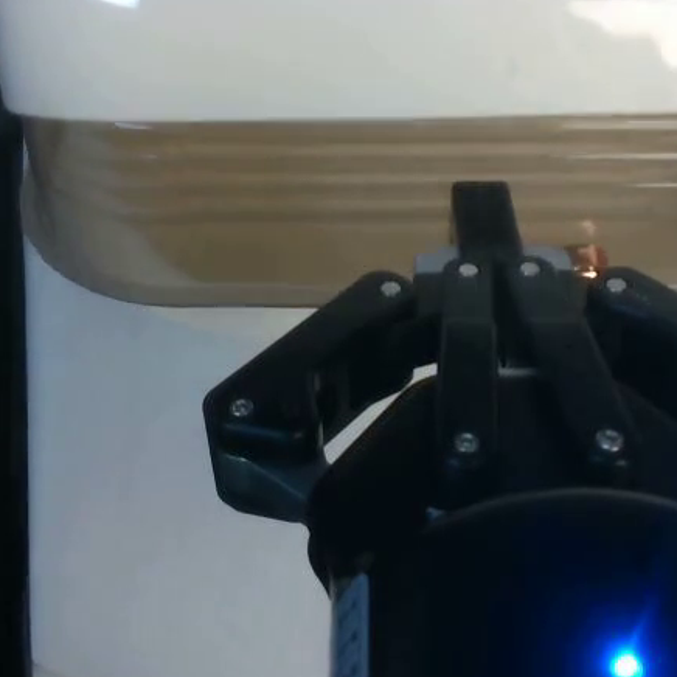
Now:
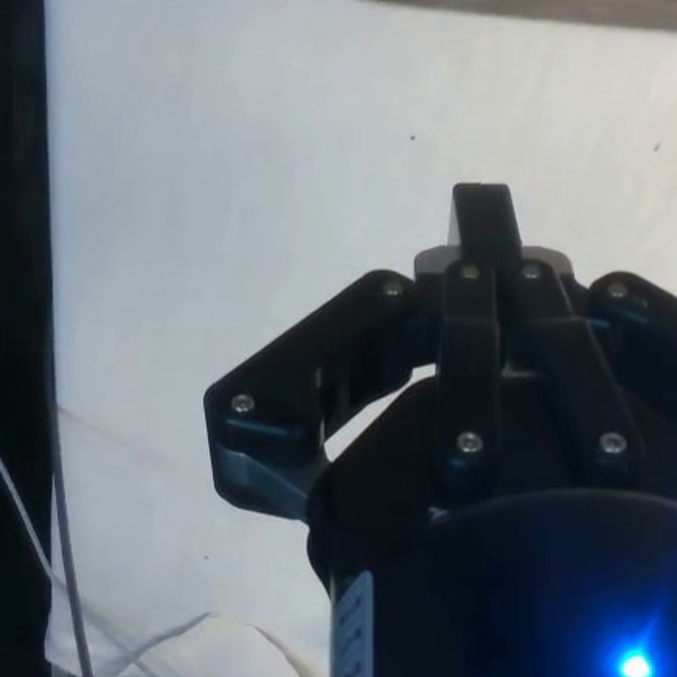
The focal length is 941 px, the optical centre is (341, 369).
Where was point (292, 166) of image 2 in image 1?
hidden
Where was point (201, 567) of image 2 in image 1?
out of view
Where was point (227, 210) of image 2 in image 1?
[172, 488]
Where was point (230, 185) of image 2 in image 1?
[174, 467]
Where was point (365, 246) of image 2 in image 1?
hidden
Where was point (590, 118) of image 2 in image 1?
hidden
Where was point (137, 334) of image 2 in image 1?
[102, 602]
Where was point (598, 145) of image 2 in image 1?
hidden
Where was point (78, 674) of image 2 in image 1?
out of view
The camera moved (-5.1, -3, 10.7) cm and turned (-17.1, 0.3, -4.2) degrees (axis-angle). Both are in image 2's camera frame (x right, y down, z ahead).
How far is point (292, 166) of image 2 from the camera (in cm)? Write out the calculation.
Same point in image 1: hidden, so can't triangulate
Depth by eye ≈ 48.2 cm
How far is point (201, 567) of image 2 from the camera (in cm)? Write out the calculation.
Same point in image 1: out of view, so can't triangulate
Depth by eye ≈ 74.9 cm
